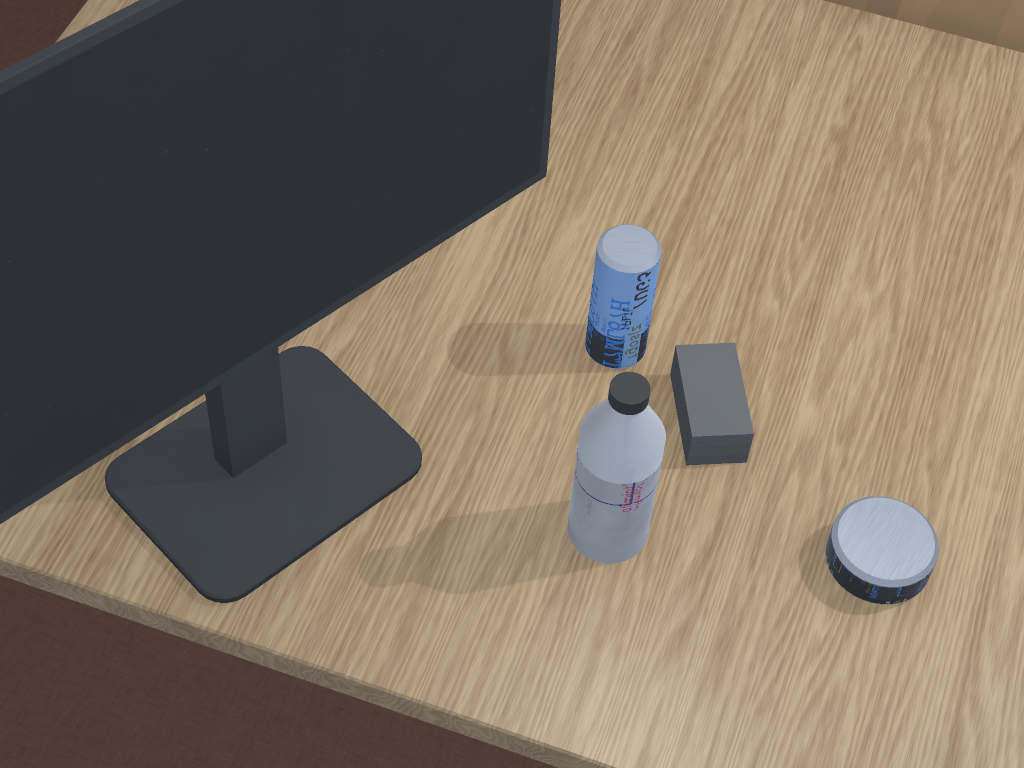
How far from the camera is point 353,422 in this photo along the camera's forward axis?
149.9 centimetres

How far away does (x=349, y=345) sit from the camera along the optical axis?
156.1cm

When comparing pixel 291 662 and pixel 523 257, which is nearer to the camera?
pixel 291 662

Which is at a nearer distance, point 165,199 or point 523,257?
point 165,199

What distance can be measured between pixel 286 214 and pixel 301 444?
27.6 cm

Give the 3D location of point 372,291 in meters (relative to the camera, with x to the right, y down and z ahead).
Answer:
(-0.124, -0.082, 1.599)

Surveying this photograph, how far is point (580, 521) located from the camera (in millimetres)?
1412

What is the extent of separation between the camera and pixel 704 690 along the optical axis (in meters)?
1.37

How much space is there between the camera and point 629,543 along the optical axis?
1.42m

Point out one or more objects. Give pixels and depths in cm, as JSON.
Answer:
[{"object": "bottle", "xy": [616, 472], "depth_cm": 133.7}, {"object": "can", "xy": [622, 295], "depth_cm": 147.6}]

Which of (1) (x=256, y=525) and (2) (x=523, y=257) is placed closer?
(1) (x=256, y=525)

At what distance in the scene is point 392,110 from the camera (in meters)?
1.28

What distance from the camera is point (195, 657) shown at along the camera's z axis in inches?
89.88

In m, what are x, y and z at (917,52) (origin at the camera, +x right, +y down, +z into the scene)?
(0.411, -0.336, 1.824)

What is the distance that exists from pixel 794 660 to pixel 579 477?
22.0 centimetres

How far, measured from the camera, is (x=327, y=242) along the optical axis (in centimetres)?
132.3

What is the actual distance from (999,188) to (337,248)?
0.71m

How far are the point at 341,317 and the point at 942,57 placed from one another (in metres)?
0.69
